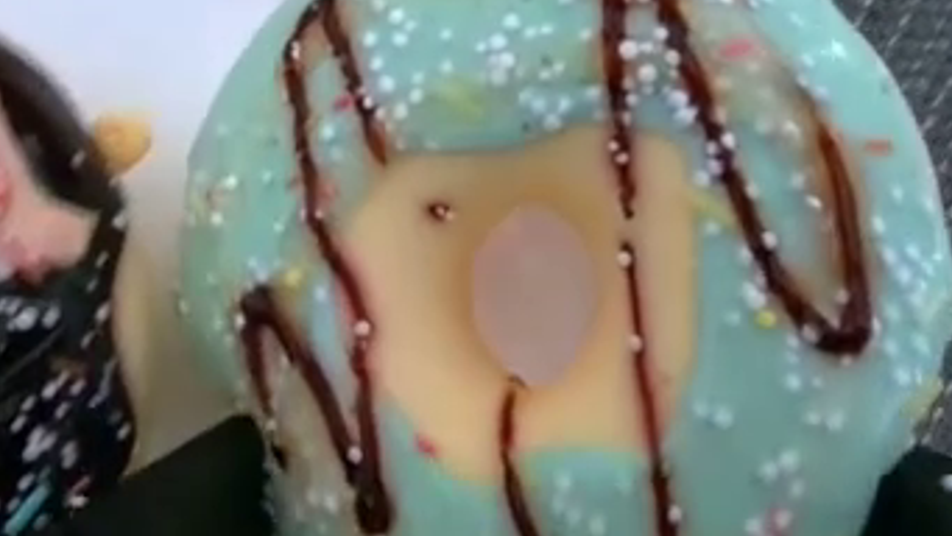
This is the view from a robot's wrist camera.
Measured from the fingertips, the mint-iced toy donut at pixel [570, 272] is 0.034 meters away.
